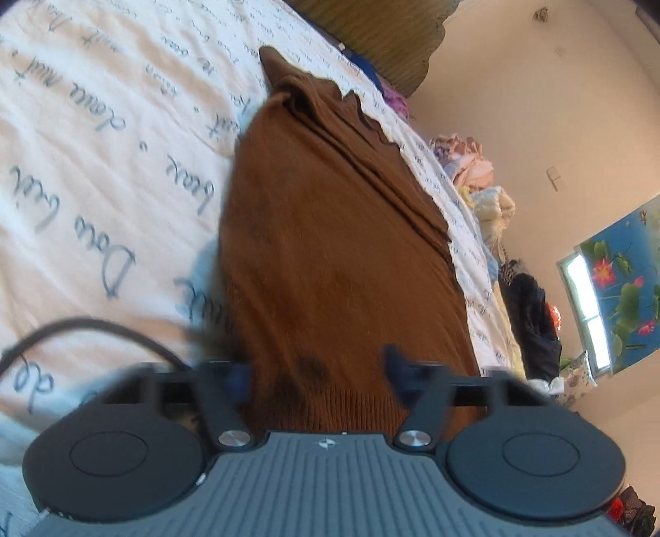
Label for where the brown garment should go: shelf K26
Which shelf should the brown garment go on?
Shelf K26

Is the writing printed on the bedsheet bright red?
No, it's blue.

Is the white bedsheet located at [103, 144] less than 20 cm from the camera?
yes

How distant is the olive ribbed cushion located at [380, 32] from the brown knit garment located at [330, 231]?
161.5 cm

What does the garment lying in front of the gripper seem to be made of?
It seems to be made of a soft knitted fabric.

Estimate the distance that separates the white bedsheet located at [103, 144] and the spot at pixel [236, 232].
Somewhere around 9.1 cm.

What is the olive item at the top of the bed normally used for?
Resting your head on

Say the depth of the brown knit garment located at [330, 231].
Its depth is about 24.7 cm.

